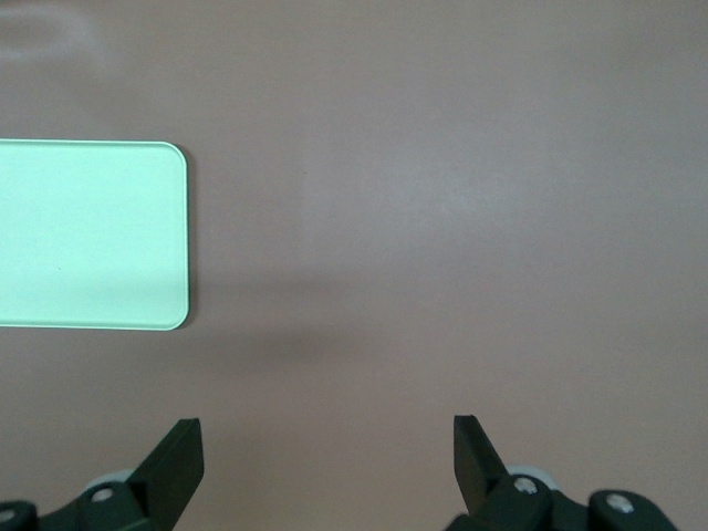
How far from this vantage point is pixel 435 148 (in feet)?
1.917

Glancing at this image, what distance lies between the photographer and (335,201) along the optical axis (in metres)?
0.595

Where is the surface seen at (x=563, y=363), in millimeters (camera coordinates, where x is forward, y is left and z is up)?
(608, -295, -137)

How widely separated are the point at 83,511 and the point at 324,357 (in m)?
0.523

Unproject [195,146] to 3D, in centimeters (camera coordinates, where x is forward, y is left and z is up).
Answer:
(59.2, 22.4, 16.8)

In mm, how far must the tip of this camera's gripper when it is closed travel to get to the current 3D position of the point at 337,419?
488

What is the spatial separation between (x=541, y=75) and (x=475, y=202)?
19.0cm

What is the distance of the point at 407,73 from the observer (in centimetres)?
57.6

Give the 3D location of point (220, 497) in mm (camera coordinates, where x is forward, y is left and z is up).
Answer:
(639, 205, -346)

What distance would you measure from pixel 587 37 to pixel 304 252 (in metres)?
0.479

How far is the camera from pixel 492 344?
608 millimetres

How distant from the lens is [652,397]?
0.609m

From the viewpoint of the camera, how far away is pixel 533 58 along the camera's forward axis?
0.570m

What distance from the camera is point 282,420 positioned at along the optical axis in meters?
0.626

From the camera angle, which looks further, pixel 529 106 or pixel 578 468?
pixel 578 468

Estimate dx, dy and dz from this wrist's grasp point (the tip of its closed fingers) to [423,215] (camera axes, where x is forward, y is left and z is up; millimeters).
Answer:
(430, -103, 132)

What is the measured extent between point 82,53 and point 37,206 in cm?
22.2

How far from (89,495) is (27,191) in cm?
66.1

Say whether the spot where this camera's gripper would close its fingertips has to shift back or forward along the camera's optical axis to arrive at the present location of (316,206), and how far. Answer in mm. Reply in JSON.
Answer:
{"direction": "forward", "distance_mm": 432}

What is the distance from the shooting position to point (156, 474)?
0.114 m

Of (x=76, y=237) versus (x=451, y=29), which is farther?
(x=76, y=237)

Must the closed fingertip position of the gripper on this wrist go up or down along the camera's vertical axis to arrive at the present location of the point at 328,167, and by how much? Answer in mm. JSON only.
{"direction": "up", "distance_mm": 197}

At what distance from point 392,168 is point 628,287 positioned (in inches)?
14.59

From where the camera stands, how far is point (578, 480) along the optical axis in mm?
624

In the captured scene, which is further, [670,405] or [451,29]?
[670,405]
